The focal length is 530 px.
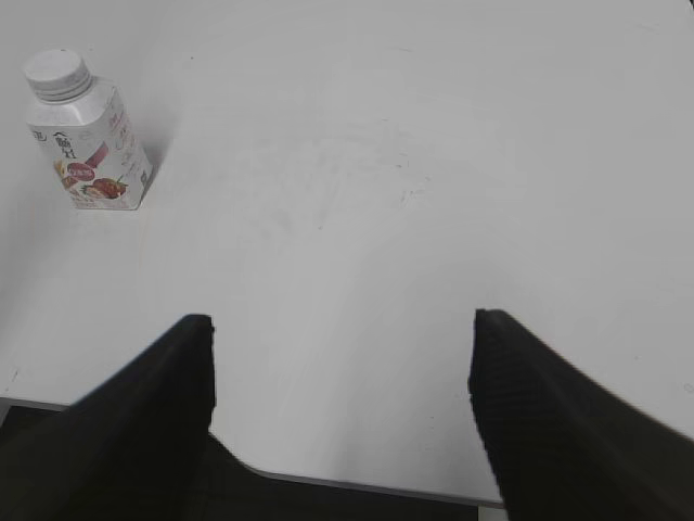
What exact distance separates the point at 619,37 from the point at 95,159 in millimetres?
526

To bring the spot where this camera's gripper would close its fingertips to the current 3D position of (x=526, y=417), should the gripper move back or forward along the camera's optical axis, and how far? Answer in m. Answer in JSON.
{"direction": "back", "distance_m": 0.030}

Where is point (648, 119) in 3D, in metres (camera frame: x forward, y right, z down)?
(0.490, 0.273, -0.110)

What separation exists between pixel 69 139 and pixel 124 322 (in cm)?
13.6

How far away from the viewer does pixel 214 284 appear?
399mm

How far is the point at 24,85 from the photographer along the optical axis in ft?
1.793

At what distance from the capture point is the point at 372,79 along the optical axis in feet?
1.765

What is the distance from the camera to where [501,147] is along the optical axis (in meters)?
0.476

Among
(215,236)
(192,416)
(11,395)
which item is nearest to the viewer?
(192,416)

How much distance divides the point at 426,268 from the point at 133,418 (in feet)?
1.102

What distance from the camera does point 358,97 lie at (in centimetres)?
52.3

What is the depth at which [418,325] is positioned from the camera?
0.375m

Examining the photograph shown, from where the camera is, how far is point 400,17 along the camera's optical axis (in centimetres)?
60.0

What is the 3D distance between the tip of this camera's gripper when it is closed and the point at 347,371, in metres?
0.243

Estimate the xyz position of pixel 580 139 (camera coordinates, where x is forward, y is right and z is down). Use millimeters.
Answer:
(478, 207, -90)

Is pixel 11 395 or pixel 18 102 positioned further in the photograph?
pixel 18 102

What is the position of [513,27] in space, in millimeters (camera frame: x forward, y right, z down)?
(583, 178, -232)

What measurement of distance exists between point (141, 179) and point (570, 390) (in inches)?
16.50

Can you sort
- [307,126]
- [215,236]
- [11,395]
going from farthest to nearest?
[307,126], [215,236], [11,395]

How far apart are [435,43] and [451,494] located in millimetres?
442

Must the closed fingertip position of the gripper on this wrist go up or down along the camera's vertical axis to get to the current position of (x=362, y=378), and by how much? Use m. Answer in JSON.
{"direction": "down", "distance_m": 0.066}

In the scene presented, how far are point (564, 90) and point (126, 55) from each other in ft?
1.483

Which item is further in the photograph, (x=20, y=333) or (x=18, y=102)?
(x=18, y=102)

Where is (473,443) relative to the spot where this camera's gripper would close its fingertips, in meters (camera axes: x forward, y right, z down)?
(0.206, 0.077, 0.098)

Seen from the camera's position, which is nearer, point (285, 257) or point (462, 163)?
point (285, 257)

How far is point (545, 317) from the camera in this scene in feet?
1.233

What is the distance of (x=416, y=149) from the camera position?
1.569 feet
